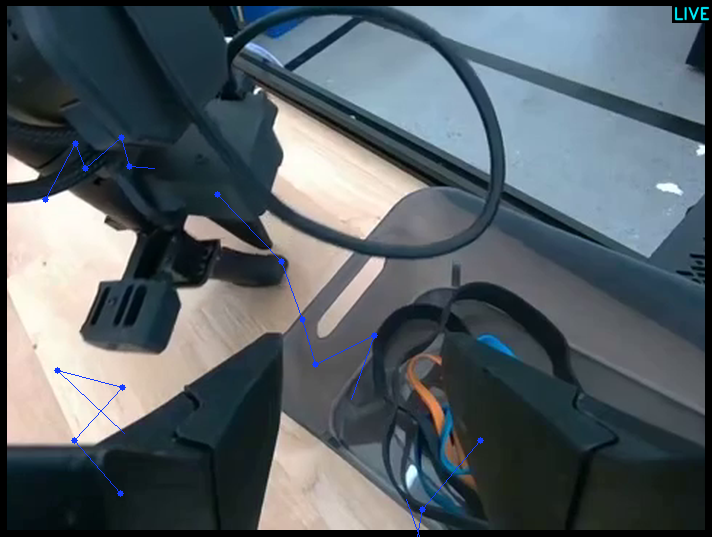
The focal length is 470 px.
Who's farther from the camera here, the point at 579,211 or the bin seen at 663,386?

the point at 579,211

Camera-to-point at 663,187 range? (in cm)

roughly 133 centimetres

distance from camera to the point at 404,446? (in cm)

roughly 23 centimetres

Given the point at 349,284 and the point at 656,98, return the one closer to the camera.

the point at 349,284

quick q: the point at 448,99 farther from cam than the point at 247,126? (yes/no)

yes

